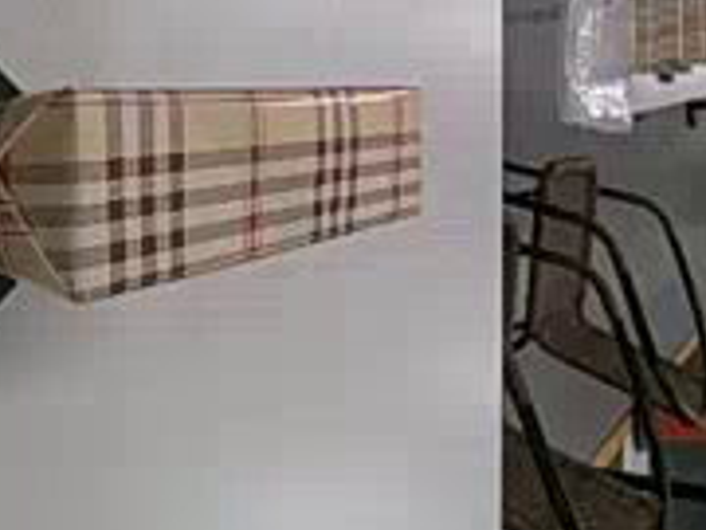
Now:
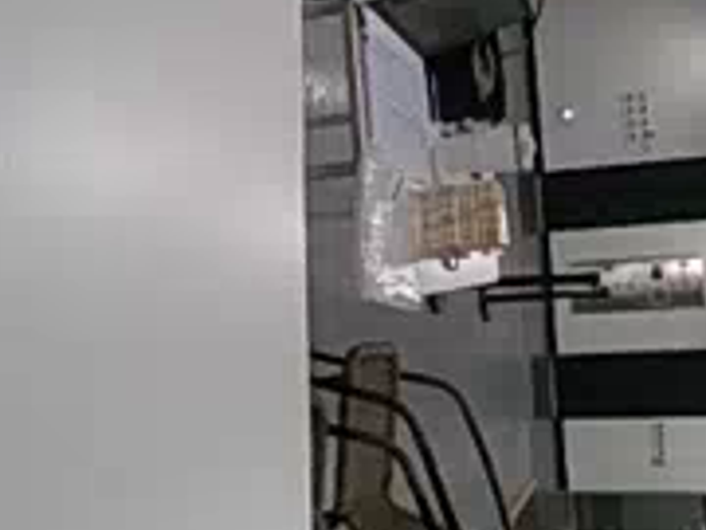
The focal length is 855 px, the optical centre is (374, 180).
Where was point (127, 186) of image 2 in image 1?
[257, 14]
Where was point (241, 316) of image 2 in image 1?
[416, 169]
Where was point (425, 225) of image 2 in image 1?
[641, 35]
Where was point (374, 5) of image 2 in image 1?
out of view
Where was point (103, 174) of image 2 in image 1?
[221, 0]
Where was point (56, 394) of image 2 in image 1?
[164, 299]
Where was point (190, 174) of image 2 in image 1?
out of view
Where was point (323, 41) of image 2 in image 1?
out of view
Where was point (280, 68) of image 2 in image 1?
out of view
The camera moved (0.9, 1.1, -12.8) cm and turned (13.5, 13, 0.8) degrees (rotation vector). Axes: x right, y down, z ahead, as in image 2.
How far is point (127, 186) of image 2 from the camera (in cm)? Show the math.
Match in image 1: (257, 14)
Lens distortion: small
Without the rotation = (257, 14) rotated by (-13.5, -13, -0.8) degrees = (52, 218)
Disparity in x = 52 - 127 = -75 px
Pixels from centre = 52 - 374 = -322 px
Depth = (focal length * move right - pixels from centre * move ahead) / disparity = (855 * 0.9 - (-322) * (-12.8)) / (-75) = (769.5 - 4121.6) / (-75) = -3352.1 / (-75) = 44.7 cm
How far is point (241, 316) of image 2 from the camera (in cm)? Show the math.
Match in image 1: (416, 169)
Lens distortion: small
Without the rotation = (416, 169) rotated by (-13.5, -13, -0.8) degrees = (219, 377)
Disparity in y = 377 - 316 = 61 px
Pixels from centre = 377 - 180 = 197 px
Depth = (focal length * move down - pixels from centre * move ahead) / disparity = (855 * 1.1 - 197 * (-12.8)) / 61 = (940.5 - (-2521.6)) / 61 = 3462.1 / 61 = 56.8 cm
